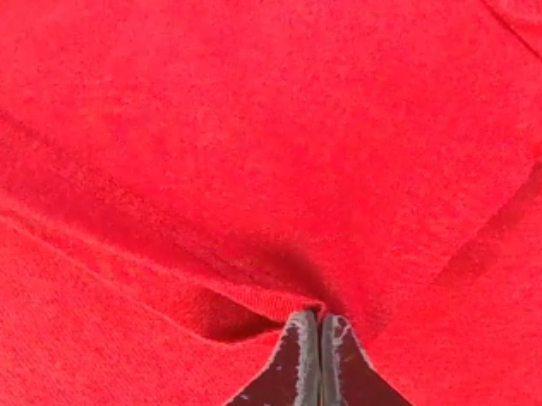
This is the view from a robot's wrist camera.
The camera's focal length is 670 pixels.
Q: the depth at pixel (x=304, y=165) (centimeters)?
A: approximately 19.9 centimeters
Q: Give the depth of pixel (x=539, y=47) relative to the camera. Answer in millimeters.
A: approximately 190 millimeters
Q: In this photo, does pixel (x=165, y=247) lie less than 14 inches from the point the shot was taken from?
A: yes
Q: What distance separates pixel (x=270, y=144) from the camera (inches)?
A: approximately 7.9 inches
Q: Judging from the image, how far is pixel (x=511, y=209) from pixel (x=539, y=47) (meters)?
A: approximately 0.048 meters
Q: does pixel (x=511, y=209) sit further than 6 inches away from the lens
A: yes
